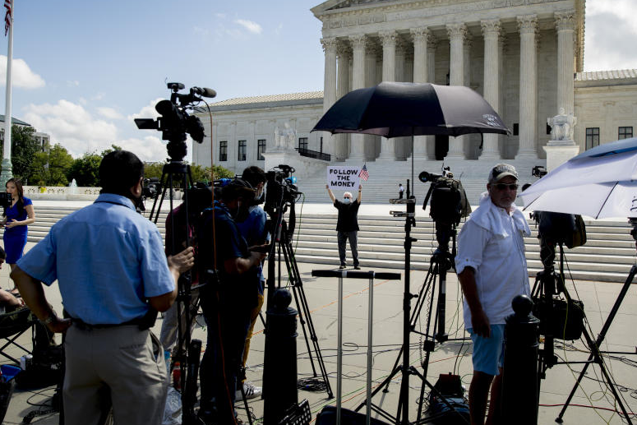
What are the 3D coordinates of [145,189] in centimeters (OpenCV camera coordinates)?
(-200, -27, 583)

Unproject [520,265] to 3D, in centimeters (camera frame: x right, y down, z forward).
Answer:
(145, 38, 349)

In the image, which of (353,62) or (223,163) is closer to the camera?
(353,62)

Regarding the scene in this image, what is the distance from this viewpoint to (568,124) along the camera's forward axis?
94.2ft

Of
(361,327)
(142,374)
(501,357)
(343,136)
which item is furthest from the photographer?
(343,136)

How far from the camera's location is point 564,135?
28.9 metres

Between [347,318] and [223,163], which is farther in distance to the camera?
[223,163]

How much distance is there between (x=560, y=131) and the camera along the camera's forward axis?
2895cm

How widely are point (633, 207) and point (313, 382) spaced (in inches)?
142

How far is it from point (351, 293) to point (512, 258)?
20.8 ft

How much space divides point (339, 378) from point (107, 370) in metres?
1.23

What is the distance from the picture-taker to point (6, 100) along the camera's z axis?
1045 inches

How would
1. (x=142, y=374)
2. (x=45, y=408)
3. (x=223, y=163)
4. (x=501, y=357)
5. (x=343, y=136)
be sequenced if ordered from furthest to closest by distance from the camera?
(x=223, y=163), (x=343, y=136), (x=45, y=408), (x=501, y=357), (x=142, y=374)

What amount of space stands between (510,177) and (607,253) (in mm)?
11370

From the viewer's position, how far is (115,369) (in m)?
2.45

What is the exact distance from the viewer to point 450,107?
14.2 ft

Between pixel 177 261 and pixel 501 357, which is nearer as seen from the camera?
pixel 177 261

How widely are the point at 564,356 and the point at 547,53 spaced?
39597 millimetres

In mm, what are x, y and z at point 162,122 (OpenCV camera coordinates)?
(-1025, -592, 3300)

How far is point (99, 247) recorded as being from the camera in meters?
2.48

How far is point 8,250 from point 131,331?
7084mm

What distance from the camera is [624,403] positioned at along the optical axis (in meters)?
4.50

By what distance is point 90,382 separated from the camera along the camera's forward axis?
249 cm
